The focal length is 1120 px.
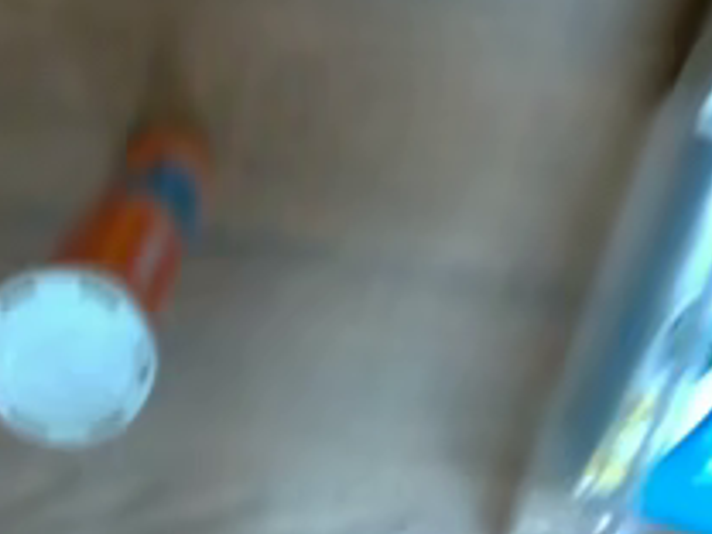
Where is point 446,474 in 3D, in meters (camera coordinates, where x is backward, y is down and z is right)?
(-0.370, 0.068, 0.030)

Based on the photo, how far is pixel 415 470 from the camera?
14.55 inches

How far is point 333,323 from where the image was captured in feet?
1.15

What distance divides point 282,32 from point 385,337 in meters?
0.10

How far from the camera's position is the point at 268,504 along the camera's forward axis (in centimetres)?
37.3

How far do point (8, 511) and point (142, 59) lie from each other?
15.9 centimetres

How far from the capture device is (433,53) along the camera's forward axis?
323 mm

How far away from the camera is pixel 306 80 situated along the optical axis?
0.33m

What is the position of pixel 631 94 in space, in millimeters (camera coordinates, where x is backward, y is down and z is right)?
(-328, -51, 81)

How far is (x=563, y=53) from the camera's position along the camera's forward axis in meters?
0.32

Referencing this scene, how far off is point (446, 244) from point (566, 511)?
0.10 meters

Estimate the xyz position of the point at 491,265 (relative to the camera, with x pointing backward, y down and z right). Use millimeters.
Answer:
(-345, -1, 42)

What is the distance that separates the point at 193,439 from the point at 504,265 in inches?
4.55

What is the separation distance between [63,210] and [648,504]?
197mm

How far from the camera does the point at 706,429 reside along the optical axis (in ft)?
1.06

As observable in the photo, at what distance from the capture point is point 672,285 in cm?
31.2

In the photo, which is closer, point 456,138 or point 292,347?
point 456,138

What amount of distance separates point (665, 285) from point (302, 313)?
0.11 metres

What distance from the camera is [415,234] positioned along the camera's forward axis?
0.34m
